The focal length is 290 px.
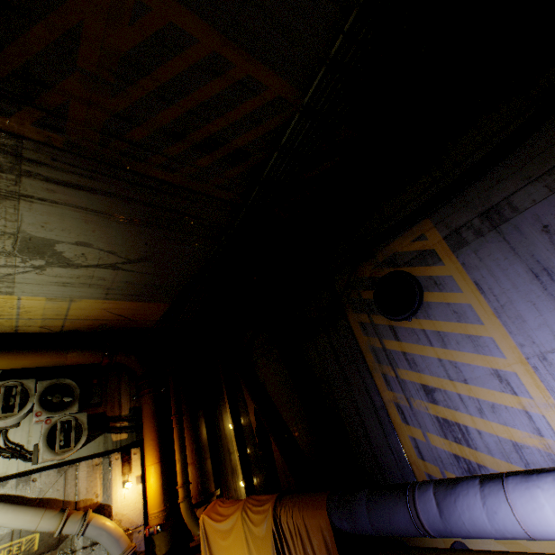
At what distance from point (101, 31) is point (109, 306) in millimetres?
5770

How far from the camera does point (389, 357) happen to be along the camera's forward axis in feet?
15.7

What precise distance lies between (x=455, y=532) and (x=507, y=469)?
1236 mm

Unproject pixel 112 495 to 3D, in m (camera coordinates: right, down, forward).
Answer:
(-3.66, 4.84, 6.27)

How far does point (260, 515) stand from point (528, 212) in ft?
20.1

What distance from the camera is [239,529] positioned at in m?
5.18

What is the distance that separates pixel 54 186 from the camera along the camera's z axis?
4.04 m

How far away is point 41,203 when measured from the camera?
4192 mm

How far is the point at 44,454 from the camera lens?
230 inches

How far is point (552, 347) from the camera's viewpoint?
3347 mm

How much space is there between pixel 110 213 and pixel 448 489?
5817 mm

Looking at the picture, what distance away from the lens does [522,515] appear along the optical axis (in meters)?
2.48

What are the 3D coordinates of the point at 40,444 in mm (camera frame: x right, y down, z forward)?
(-5076, 3578, 6060)

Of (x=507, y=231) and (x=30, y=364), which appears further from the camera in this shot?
(x=30, y=364)

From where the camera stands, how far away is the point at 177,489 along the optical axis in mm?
7387

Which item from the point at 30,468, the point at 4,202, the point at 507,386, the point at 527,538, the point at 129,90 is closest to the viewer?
the point at 527,538

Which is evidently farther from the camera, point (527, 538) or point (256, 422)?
point (256, 422)

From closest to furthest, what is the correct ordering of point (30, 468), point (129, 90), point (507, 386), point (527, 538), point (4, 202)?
point (527, 538), point (129, 90), point (507, 386), point (4, 202), point (30, 468)

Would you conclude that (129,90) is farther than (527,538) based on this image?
Yes

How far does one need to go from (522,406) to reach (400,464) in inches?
77.3

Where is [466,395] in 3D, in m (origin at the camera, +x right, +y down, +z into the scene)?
(2.56, 1.62, 3.92)

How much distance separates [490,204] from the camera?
156 inches

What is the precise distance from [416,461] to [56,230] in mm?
6697
